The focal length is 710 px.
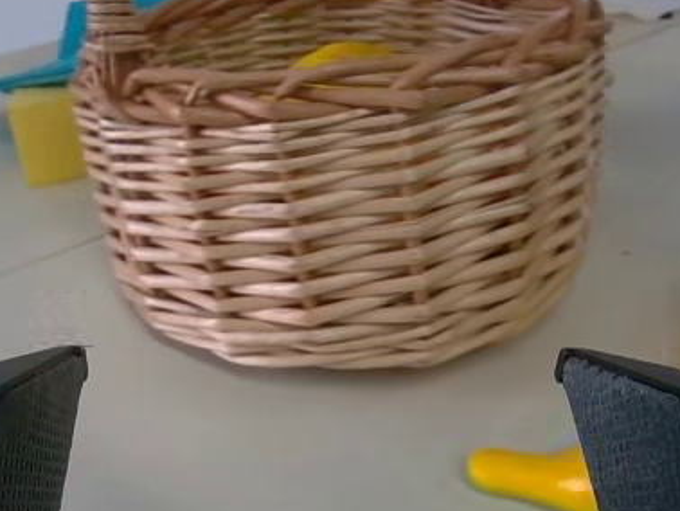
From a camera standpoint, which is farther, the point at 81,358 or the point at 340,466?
the point at 340,466

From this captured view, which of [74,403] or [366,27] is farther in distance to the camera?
[366,27]

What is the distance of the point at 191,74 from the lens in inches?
8.47

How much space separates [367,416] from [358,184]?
0.074 metres

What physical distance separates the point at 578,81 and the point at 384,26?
151 mm

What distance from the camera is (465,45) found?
21.4 cm

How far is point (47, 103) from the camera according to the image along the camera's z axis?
1.281 feet

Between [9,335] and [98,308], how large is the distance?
37 mm

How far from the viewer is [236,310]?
0.784 feet

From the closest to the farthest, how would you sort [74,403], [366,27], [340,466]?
[74,403] → [340,466] → [366,27]

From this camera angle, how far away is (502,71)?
0.705ft

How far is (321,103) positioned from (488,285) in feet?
0.278

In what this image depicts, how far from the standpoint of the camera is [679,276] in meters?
0.291

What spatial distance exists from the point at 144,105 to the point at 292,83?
5.1 cm

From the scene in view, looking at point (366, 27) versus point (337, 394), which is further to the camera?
point (366, 27)

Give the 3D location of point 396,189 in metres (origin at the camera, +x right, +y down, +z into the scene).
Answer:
(0.016, -0.019, 0.219)

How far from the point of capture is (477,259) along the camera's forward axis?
0.238 m

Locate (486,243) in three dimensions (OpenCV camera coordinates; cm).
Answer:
(4.6, -0.3, 23.4)

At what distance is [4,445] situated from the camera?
0.069 m

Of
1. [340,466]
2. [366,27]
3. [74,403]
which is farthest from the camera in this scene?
[366,27]

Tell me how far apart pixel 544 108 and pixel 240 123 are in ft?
0.311

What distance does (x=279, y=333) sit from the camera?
0.785ft

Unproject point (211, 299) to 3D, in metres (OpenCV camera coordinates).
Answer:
(-0.044, 0.015, 0.241)
